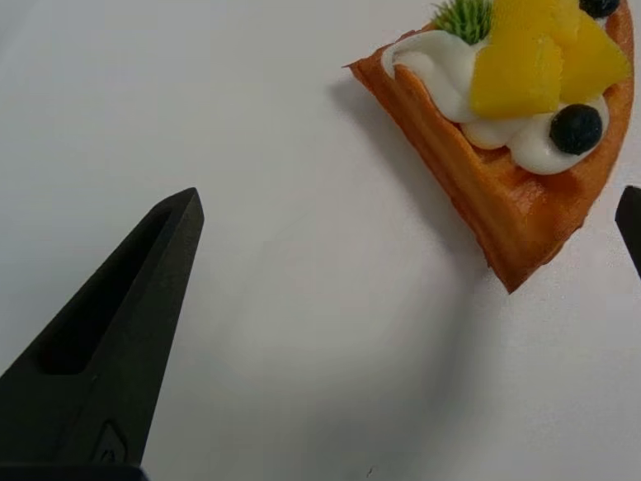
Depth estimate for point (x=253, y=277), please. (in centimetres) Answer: 18.8 centimetres
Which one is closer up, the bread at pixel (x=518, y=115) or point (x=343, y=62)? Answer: the bread at pixel (x=518, y=115)
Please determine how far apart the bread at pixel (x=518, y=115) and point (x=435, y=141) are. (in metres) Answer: 0.026 metres
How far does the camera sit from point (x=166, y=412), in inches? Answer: 7.4 inches
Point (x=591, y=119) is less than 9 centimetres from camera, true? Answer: nope
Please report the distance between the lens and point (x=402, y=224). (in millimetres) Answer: 183 millimetres
